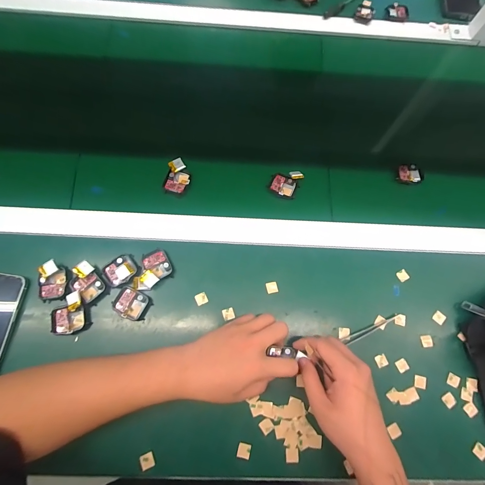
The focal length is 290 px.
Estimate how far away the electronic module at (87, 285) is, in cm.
39.2
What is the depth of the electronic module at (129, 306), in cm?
39.8
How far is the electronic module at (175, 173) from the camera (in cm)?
45.5
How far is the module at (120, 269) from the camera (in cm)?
40.5
